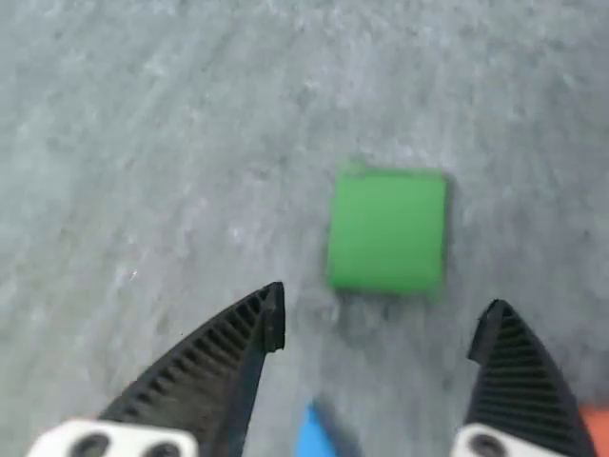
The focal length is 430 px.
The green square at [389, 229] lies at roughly 0.141 m from the camera.
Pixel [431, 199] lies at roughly 0.140 m from the camera.
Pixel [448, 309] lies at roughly 0.141 m from the camera.
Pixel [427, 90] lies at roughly 0.155 m from the camera.
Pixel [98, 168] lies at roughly 0.167 m from the camera.
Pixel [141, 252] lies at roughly 0.159 m from the camera.
